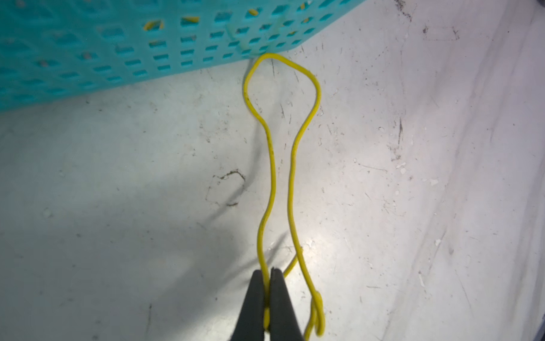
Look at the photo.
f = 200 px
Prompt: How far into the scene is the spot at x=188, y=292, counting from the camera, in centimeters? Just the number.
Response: 11

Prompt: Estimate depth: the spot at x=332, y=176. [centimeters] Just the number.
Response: 14

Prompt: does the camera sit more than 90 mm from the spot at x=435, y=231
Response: Yes.

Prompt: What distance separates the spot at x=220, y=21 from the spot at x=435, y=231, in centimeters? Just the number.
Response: 21

